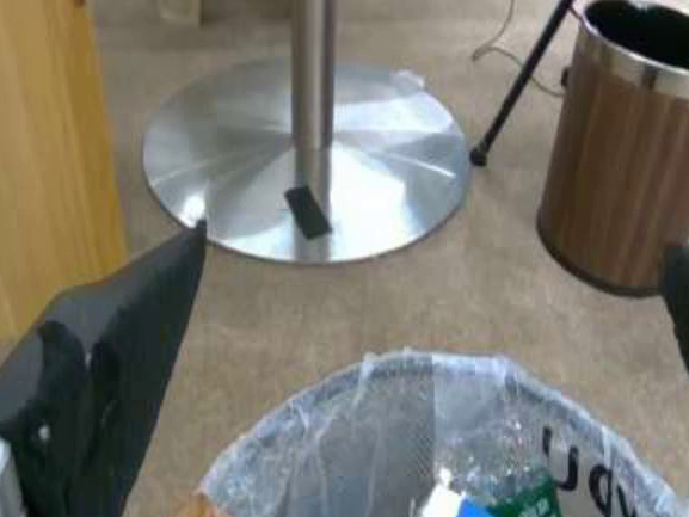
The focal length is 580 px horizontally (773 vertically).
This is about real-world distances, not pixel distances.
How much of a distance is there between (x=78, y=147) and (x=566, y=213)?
2.009 ft

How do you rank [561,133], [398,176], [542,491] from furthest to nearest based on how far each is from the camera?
[398,176]
[561,133]
[542,491]

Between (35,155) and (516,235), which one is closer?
(35,155)

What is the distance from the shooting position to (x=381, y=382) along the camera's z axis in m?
0.322

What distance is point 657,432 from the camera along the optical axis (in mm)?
635

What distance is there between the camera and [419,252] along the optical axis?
0.837 m

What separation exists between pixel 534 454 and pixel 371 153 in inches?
27.81

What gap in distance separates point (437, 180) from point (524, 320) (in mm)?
257

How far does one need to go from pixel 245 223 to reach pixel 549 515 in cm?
62.8

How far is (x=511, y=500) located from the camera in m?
0.291

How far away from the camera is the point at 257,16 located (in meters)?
1.371

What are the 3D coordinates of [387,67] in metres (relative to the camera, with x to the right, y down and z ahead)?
(0.090, -0.299, 1.225)

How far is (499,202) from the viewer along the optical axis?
92.3 centimetres

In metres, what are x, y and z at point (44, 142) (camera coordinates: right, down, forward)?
(-0.303, -0.089, 0.622)

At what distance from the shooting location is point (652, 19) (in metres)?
0.783

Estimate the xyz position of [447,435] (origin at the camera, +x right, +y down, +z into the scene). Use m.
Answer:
(0.058, 0.074, 0.330)

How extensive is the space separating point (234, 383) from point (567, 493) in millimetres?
444

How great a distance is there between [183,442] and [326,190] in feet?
1.272

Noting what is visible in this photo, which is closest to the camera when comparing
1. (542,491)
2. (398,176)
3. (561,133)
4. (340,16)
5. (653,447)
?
(542,491)

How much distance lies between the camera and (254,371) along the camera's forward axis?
0.689 metres

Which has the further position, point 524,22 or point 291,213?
point 524,22

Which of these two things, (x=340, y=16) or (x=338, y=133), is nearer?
(x=338, y=133)

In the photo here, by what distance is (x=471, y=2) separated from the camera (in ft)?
4.865
